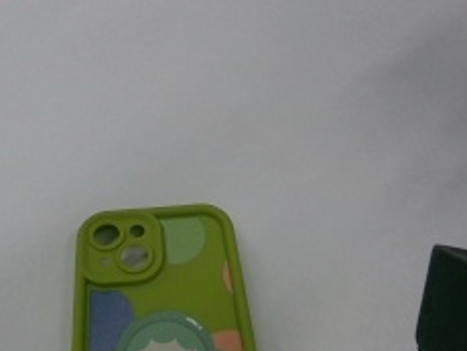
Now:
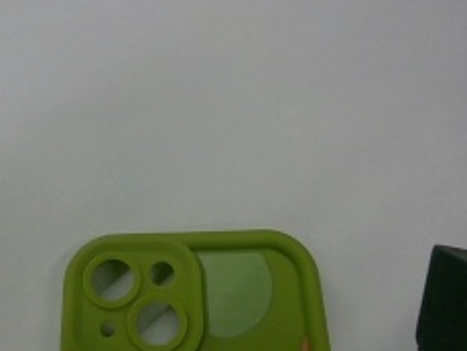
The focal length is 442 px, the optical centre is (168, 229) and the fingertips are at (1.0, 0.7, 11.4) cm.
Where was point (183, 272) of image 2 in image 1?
[150, 229]
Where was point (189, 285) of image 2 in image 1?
[154, 235]
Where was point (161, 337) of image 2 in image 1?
[137, 264]
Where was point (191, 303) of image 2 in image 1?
[155, 245]
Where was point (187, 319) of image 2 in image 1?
[153, 253]
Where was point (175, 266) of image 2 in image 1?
[145, 227]
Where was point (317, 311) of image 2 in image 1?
[233, 247]
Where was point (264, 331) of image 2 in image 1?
[201, 260]
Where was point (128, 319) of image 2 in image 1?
[117, 256]
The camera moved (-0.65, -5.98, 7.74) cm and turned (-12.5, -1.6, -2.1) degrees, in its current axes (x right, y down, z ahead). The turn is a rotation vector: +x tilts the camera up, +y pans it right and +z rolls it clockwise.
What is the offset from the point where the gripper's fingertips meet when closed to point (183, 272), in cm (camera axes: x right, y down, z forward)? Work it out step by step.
In image 1: (150, 229)
Lens distortion: small
Without the rotation = (150, 229) rotated by (12.5, 1.6, 2.1) degrees = (164, 131)
Disparity in y = 131 - 272 = -141 px
Pixels from centre = 131 - 229 = -98 px
Depth = (focal length * move down - pixels from centre * move ahead) / disparity = (442 * (-5.98) - (-98) * 7.74) / (-141) = (-2643.16 - (-758.52)) / (-141) = -1884.64 / (-141) = 13.4 cm
Right of the camera = (x - centre x) * depth / focal length = (183 - 168) * 13.4 / 442 = 0.5 cm
Down from the camera = (y - centre y) * depth / focal length = (272 - 229) * 13.4 / 442 = 1.3 cm
Offset = (right, down, depth) - fingertips = (0.5, 1.3, 13.4) - (1.0, 0.7, 11.4) = (-0.5, 0.6, 2.0) cm
Between the fingers? no
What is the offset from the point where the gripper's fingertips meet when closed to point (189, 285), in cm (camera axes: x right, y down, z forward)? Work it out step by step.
In image 1: (154, 235)
Lens distortion: small
Without the rotation = (154, 235) rotated by (12.5, 1.6, 2.1) degrees = (168, 137)
Disparity in y = 137 - 285 = -148 px
Pixels from centre = 137 - 229 = -92 px
Depth = (focal length * move down - pixels from centre * move ahead) / disparity = (442 * (-5.98) - (-92) * 7.74) / (-148) = (-2643.16 - (-712.08)) / (-148) = -1931.08 / (-148) = 13.0 cm
Right of the camera = (x - centre x) * depth / focal length = (189 - 168) * 13.0 / 442 = 0.6 cm
Down from the camera = (y - centre y) * depth / focal length = (285 - 229) * 13.0 / 442 = 1.6 cm
Offset = (right, down, depth) - fingertips = (0.6, 1.6, 13.0) - (1.0, 0.7, 11.4) = (-0.4, 0.9, 1.6) cm
Between the fingers? maybe
